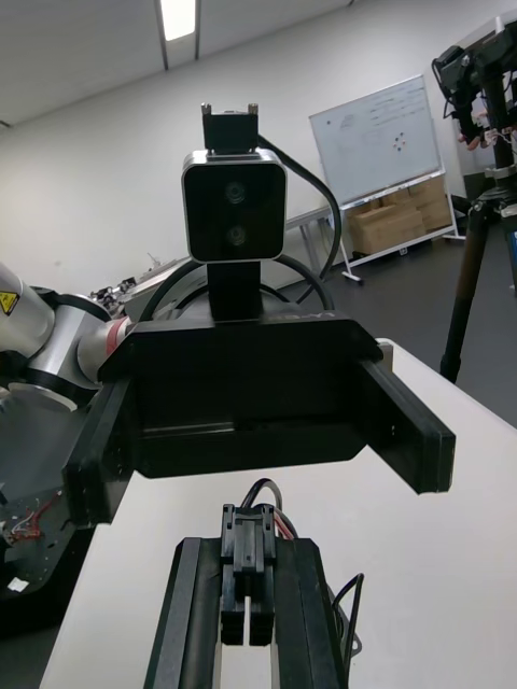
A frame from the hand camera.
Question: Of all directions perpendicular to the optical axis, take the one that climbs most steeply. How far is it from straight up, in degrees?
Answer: 17 deg

